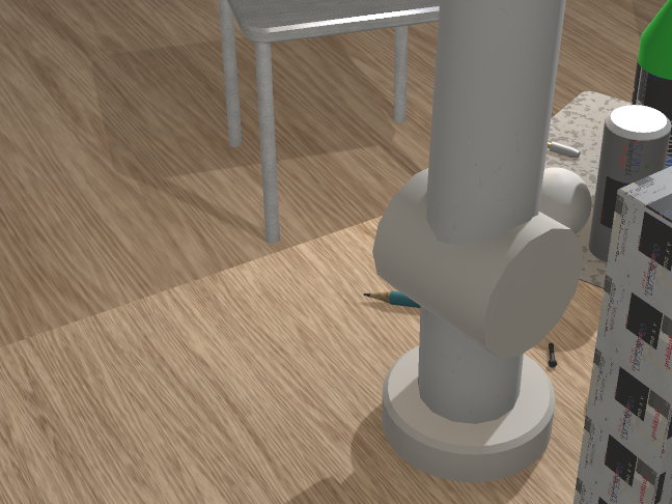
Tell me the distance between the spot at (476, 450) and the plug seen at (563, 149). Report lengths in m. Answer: 0.449
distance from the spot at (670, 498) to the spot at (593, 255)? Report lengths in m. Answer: 0.382
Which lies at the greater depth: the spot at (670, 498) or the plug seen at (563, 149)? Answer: plug seen at (563, 149)
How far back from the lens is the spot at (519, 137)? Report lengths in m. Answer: 0.724
